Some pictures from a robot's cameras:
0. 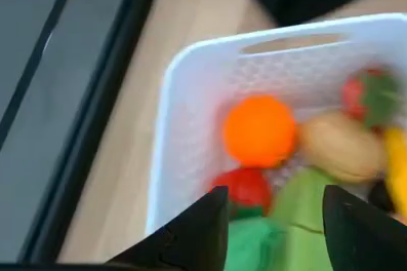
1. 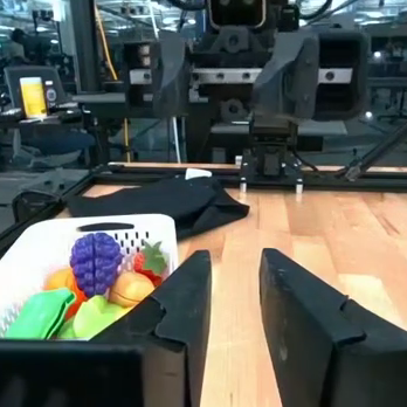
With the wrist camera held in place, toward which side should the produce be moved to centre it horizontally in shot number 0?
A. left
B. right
A. left
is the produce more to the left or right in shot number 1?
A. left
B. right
A. left
